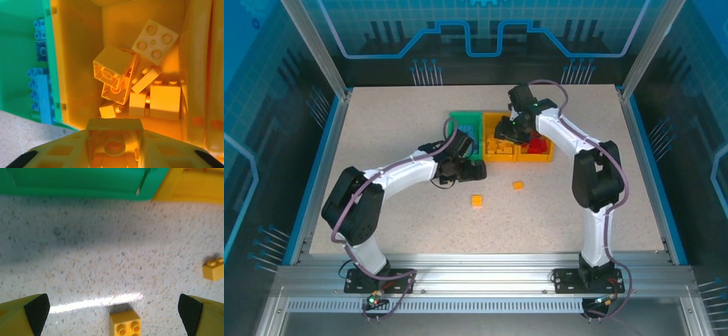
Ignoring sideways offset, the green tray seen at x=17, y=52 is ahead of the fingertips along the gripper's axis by 6 inches.
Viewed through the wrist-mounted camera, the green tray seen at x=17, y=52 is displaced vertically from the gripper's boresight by 1 inch up.
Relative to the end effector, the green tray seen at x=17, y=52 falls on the left.
